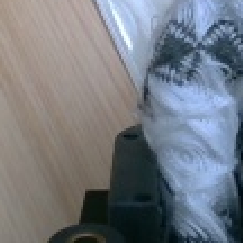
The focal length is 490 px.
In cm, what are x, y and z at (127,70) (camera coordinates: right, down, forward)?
(0.2, -1.4, 13.2)

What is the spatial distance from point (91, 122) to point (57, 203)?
0.074ft

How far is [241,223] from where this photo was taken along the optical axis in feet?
0.270

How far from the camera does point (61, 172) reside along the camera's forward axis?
0.116 metres

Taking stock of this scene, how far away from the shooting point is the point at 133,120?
12.6 cm

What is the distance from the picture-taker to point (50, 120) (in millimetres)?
121

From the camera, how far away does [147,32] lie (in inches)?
5.48

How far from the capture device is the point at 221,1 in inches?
3.33

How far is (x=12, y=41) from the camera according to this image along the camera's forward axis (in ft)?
0.422

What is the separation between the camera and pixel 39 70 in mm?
127

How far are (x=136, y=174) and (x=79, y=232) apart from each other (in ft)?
0.051

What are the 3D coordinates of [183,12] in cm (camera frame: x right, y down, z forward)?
(1.1, -1.9, 8.6)

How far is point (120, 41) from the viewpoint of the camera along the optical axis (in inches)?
5.35

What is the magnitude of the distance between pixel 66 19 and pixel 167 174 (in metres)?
0.068

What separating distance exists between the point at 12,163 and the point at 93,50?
1.51 inches

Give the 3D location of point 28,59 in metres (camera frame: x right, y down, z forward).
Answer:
(-0.024, -0.016, 0.127)
